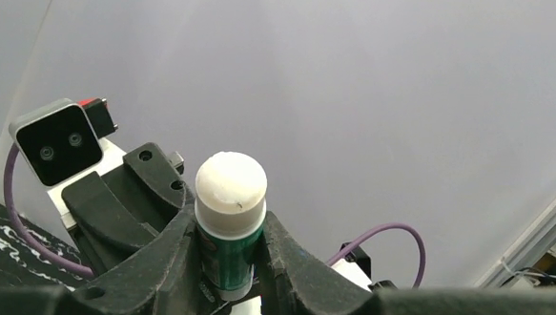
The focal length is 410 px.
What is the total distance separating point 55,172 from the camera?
0.763ft

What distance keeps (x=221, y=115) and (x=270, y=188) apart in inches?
6.94

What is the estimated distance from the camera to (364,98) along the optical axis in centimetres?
76.9

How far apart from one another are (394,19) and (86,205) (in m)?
0.650

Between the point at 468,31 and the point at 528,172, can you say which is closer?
the point at 468,31

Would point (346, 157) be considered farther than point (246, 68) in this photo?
Yes

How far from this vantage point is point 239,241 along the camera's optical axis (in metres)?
0.116

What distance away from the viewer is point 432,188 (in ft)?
2.731

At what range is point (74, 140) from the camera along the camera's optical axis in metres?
0.238

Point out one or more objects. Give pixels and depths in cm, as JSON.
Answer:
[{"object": "glue stick", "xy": [230, 239], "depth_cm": 11.4}]

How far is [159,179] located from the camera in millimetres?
220

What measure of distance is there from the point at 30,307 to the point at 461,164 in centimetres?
86.6

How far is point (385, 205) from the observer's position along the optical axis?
33.08 inches

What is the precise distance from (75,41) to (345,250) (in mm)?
638

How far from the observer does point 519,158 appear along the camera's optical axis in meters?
0.819

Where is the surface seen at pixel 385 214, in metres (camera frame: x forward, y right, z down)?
(0.847, 0.212, 0.114)

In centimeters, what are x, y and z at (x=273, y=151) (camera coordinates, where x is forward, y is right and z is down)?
(80.8, -1.1, -1.2)

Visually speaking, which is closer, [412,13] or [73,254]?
[412,13]
